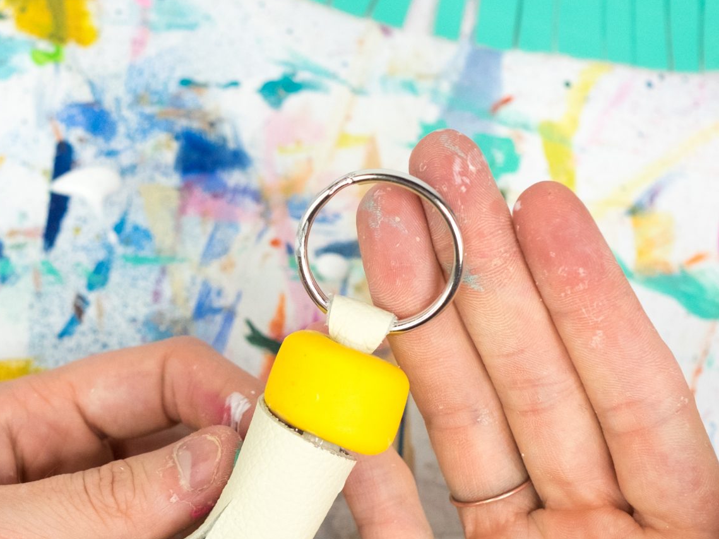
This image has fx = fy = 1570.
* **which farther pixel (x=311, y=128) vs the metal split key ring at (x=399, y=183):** Pixel (x=311, y=128)
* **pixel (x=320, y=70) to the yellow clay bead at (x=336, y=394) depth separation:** 10.5 cm
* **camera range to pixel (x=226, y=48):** 37.2 cm
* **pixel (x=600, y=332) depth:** 29.8 cm
